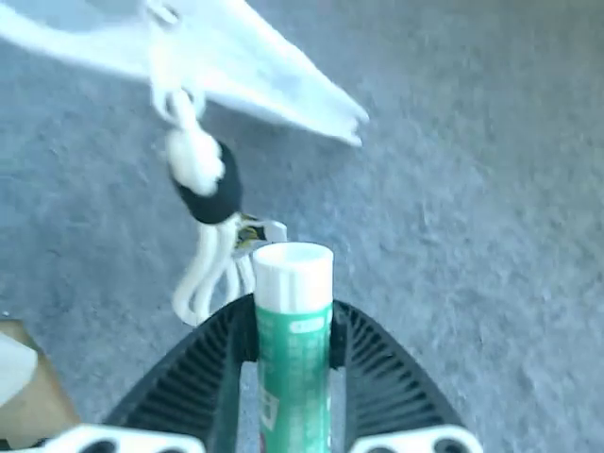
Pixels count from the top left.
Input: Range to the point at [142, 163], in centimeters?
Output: 26.1 centimeters
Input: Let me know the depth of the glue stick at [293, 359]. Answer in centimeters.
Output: 11.0 centimeters
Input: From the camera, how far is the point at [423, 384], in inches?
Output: 3.6 inches
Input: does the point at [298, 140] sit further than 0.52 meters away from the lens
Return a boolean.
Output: false
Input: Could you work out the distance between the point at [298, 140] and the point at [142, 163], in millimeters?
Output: 98 millimeters
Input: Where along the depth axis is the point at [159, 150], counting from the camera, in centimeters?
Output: 26.6 centimeters
